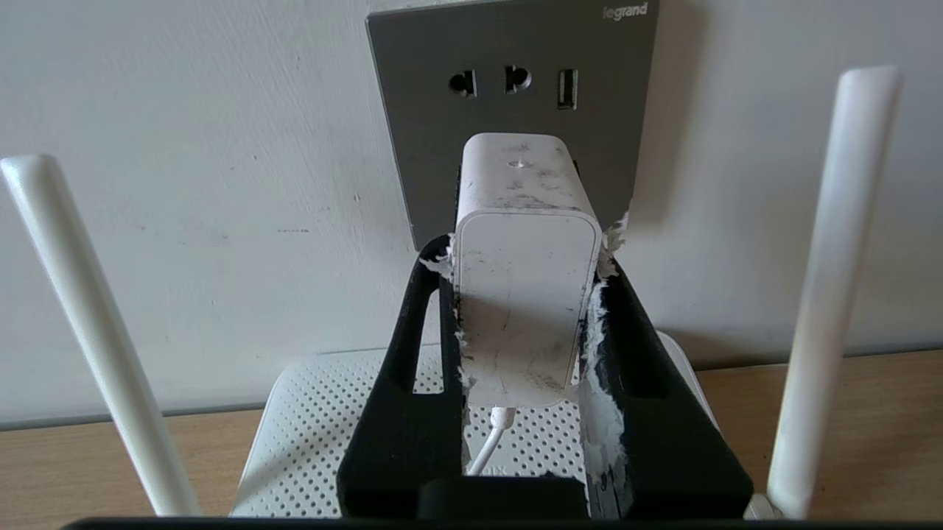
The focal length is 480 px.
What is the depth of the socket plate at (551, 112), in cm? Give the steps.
True size: about 8.7 cm
Opposite edges: (389, 130), (645, 103)
Apparent size = sqrt((645 - 389)^2 + (130 - 103)^2) = 257 px
Distance from the camera = focal length * true size / apparent size = 480 * 8.7 / 257 = 16.2 cm
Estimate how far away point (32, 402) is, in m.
0.256
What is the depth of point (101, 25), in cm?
14.2
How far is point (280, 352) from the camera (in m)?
0.246
